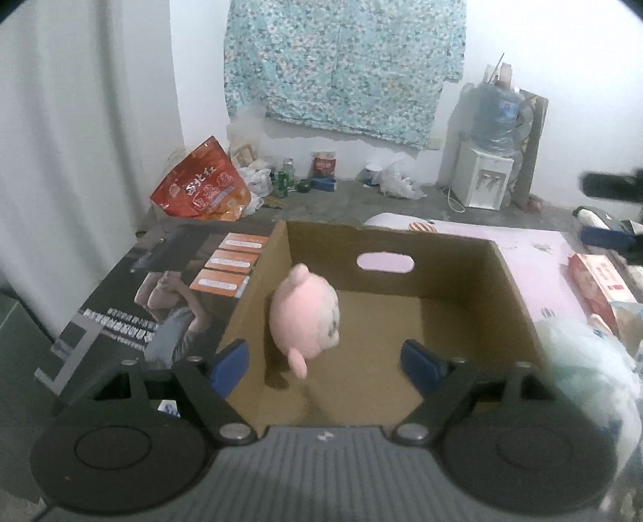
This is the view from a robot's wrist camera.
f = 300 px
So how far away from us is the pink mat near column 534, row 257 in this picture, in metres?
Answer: Approx. 0.514m.
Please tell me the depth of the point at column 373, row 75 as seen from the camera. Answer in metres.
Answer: Approx. 1.332m.
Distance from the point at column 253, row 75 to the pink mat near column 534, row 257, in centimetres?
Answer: Approx. 153.0cm.
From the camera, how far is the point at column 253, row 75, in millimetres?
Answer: Approx. 1315mm.
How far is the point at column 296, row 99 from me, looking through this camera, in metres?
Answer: Approx. 1.426m.
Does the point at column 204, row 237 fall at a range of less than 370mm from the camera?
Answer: Nope.
